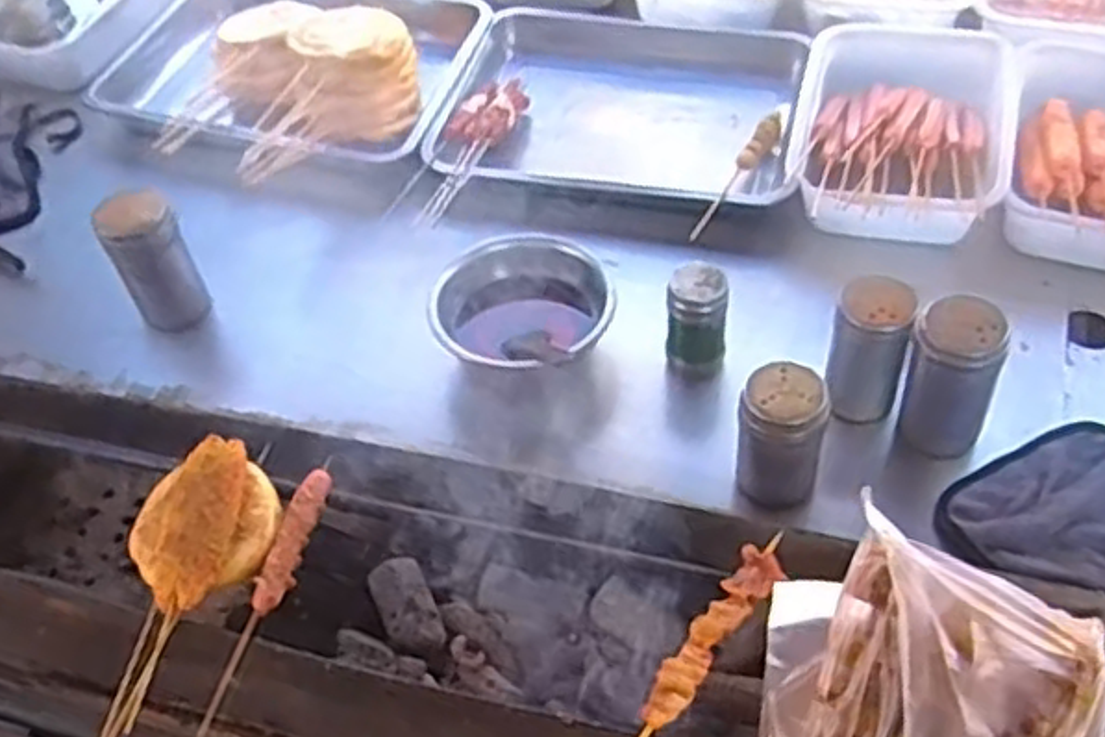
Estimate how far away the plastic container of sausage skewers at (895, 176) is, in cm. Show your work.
Edges: (788, 145), (1009, 145)
Physical size ≈ 21.3 cm
Size in pixels = 1009 − 788 = 221 px
Focal length ≈ 1070 px
Depth = focal length × physical size / size in pixels = 1070 × 21.3 / 221 = 103.1 cm
